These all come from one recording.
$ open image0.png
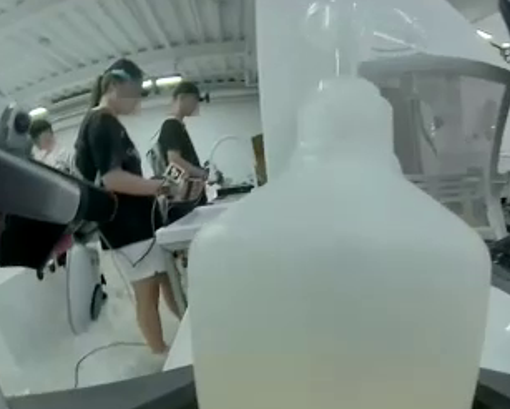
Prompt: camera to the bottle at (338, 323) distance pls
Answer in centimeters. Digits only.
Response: 4.3

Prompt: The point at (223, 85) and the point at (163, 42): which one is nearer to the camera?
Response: point at (163, 42)

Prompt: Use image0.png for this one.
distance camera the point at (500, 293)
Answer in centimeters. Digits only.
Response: 20.5

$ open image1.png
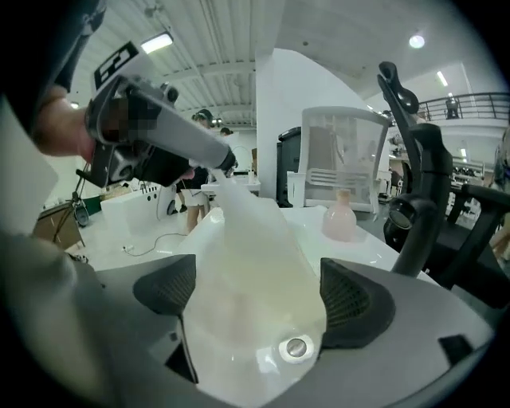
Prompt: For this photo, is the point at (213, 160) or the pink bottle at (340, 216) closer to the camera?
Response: point at (213, 160)

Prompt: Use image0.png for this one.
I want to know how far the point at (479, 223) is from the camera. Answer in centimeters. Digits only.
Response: 53.5

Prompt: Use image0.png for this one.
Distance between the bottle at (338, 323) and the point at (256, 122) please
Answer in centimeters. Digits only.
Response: 480.5

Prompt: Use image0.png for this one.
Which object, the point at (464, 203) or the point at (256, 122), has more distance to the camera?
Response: point at (256, 122)

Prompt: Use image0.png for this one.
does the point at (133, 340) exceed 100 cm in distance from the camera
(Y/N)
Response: Y

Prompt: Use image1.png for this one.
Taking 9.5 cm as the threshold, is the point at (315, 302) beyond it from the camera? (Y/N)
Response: Y

